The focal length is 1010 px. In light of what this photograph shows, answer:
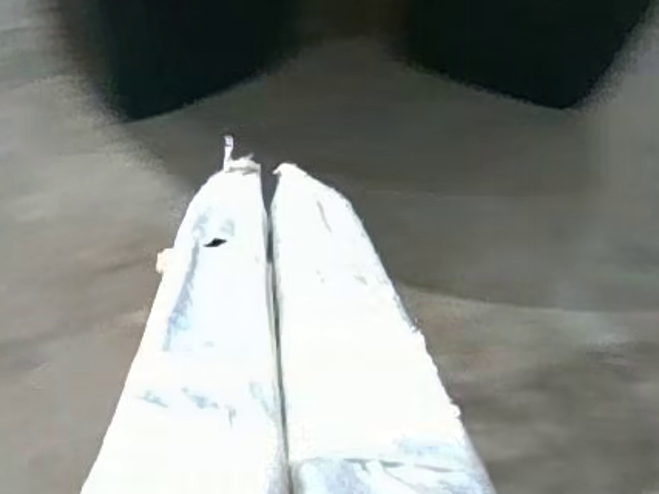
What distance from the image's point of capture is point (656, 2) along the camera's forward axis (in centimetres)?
108.5

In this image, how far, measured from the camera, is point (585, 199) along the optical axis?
3.642 ft

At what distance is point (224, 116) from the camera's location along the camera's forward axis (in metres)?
1.141

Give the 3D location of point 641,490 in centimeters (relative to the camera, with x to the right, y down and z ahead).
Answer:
(25.5, 20.4, 88.7)

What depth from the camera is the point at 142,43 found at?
1.009 metres

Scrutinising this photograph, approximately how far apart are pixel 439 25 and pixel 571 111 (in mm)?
183

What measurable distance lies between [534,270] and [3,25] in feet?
2.236

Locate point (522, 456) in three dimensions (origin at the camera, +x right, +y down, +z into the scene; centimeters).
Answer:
(16.1, 18.0, 89.5)

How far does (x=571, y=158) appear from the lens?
115.2cm

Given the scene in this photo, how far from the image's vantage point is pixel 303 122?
1.147 m

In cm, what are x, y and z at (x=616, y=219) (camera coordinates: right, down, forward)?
(29.1, -2.8, 109.7)

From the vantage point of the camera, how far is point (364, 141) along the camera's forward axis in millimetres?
1136

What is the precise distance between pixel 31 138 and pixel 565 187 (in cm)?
57.9

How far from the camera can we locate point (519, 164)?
1136 millimetres

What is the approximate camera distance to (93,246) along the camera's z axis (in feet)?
3.168
